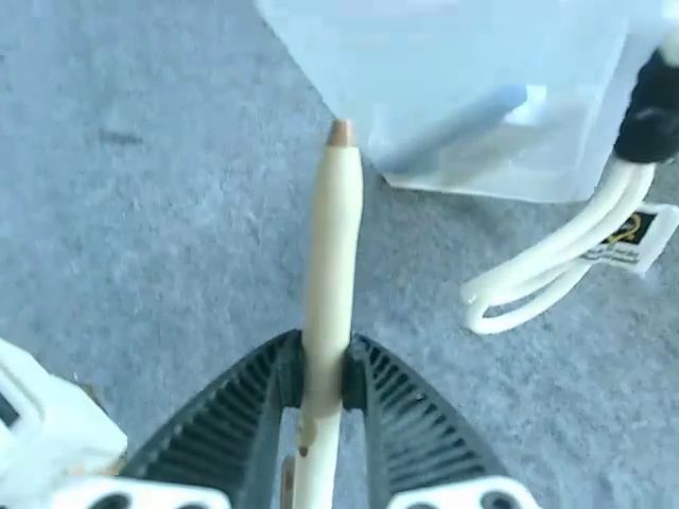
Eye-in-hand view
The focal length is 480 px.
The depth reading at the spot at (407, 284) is 29 centimetres.
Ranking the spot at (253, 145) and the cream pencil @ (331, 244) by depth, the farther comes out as the spot at (253, 145).
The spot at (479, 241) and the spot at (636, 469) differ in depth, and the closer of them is the spot at (636, 469).
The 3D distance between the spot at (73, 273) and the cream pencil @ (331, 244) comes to 23 centimetres.
